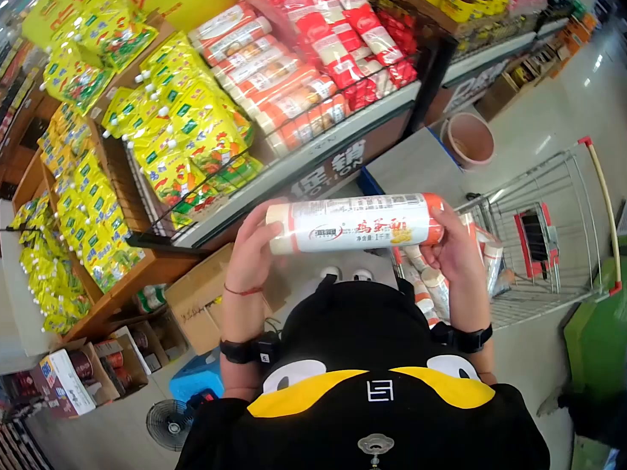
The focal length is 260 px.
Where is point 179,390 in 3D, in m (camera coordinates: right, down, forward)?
(-0.565, 0.676, 0.872)

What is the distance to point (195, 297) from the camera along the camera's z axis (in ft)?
3.11

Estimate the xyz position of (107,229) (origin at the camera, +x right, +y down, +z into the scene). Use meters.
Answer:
(-0.720, -0.019, 0.710)

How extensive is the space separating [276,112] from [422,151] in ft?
2.56

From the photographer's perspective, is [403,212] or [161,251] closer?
[403,212]

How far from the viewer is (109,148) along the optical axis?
68.2 cm

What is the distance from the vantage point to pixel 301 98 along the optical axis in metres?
0.66

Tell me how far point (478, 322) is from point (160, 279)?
39.80 inches

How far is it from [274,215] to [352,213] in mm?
101

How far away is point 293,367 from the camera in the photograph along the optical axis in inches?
9.23

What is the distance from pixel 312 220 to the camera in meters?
0.33

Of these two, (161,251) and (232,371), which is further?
(161,251)

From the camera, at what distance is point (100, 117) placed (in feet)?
1.87

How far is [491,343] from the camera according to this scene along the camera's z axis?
1.059 feet

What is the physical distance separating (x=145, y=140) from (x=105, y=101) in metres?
0.21

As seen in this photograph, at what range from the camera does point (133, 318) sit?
1.14 meters

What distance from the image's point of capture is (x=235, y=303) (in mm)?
349

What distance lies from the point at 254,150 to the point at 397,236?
0.56 metres

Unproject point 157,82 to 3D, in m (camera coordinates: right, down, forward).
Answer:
(-0.448, -0.454, 0.570)

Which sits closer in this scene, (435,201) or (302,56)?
(435,201)

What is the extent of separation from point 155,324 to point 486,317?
68.22 inches
